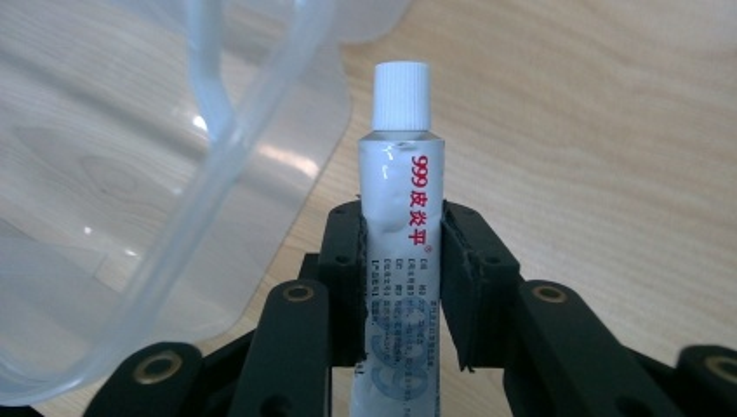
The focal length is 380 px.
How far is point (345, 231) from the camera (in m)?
0.087
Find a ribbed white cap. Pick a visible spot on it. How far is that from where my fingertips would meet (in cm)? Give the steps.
Where the fingertips would meet: at (397, 230), depth ~ 11.2 cm
Ribbed white cap: at (402, 77), depth ~ 9.4 cm
Forward = object depth - fingertip depth = 9.4 - 11.2 = -1.8 cm
Right of the fingertips ~ 0.0 cm
Down from the fingertips ~ -3.9 cm
Total distance = sqrt(forward**2 + right**2 + down**2) = sqrt((-1.8)**2 + 0.0**2 + (-3.9)**2) = 4.3 cm
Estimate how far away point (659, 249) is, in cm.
19.5
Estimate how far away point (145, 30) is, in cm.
25.7
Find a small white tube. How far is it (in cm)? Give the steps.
Position in the image: (400, 158)
Opposite edges: (367, 239), (440, 240)
Size in pixels = sqrt((440 - 367)**2 + (240 - 239)**2) = 73 px
Physical size ~ 1.8 cm
Distance = focal length * physical size / size in pixels = 380 * 1.8 / 73 = 9.4 cm
